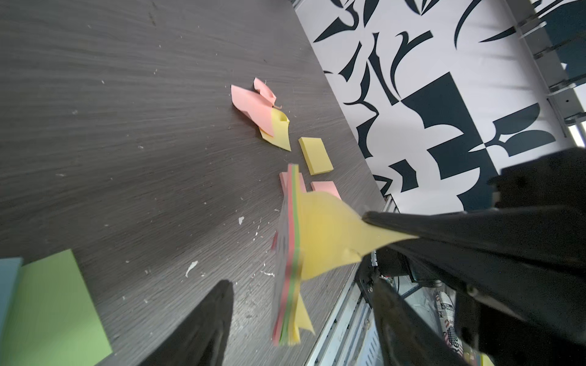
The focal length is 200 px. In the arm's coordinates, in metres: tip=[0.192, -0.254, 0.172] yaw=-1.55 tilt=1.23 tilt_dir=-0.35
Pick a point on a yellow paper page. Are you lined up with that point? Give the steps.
Yellow paper page: pixel (279, 140)
Going straight down, the gripper lands at: (176, 308)
Error right in the picture ≈ 0.096 m
Error up in the picture ≈ 0.252 m
Picture right, in the arm's axes = (cos(yaw), sin(yaw)) = (cos(-1.55), sin(-1.55)) = (0.021, -1.000)
Picture up, in the arm's axes = (-sin(yaw), cos(yaw)) = (1.000, 0.021)
Move = error right × picture right + error up × picture up = 0.096 × (0.021, -1.000) + 0.252 × (1.000, 0.021) = (0.254, -0.091) m
New position = tip + move = (0.192, -0.254) + (0.254, -0.091) = (0.446, -0.345) m
Distance to move = √(0.254² + (-0.091)²) = 0.270 m
Lined up (within 0.02 m)? 0.270 ≥ 0.02, so no
